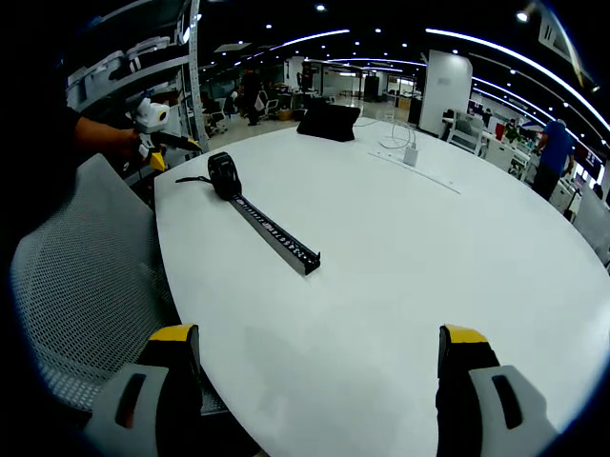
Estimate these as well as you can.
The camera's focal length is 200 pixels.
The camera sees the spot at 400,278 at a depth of 9 in.
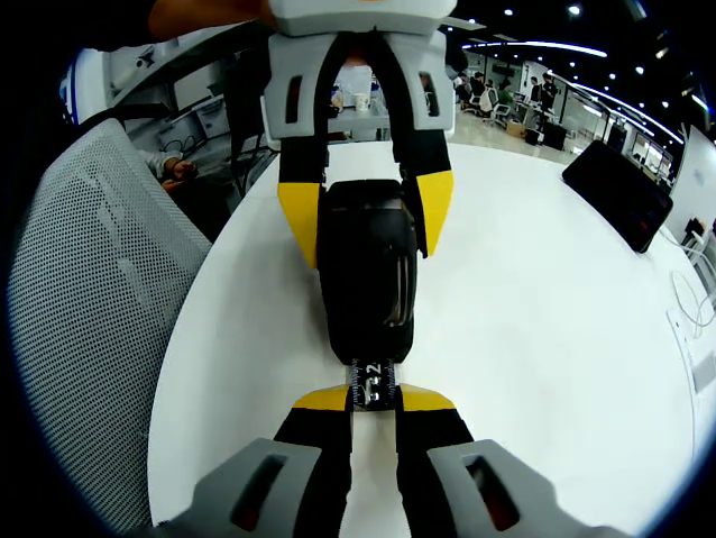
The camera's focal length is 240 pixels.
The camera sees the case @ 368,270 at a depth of 4 in.
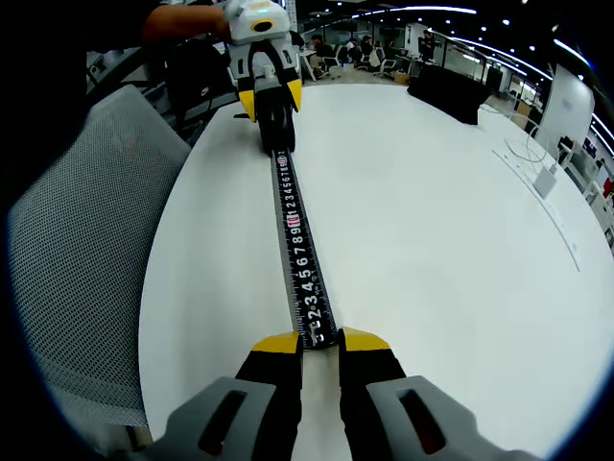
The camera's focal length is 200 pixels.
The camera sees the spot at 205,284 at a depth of 6 in.
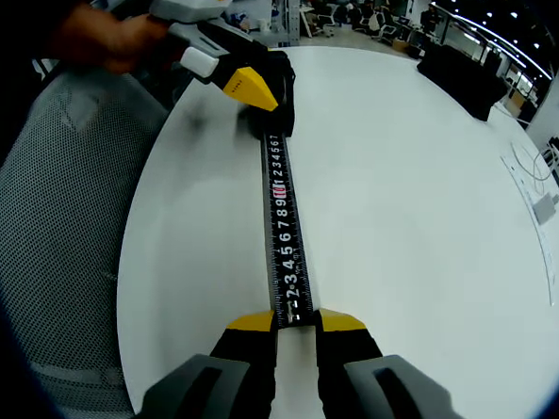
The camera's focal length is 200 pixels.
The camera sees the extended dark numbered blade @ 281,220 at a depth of 6 in.
